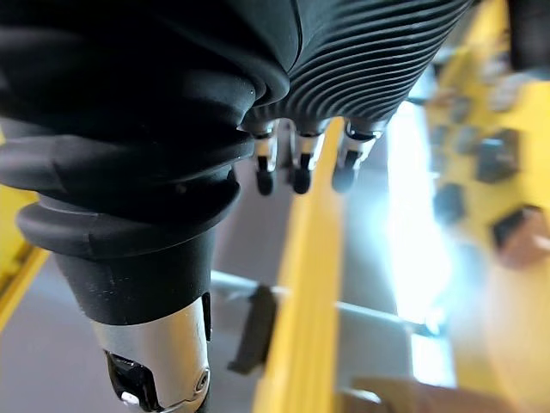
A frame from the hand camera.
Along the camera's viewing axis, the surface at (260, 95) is 71 mm out.
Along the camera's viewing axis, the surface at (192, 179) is 60 mm out.
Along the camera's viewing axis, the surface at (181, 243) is 63 mm out.
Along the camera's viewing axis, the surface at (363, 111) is 101 mm out.
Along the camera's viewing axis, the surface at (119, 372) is 78 mm out.
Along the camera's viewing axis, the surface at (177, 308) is 74 mm out.
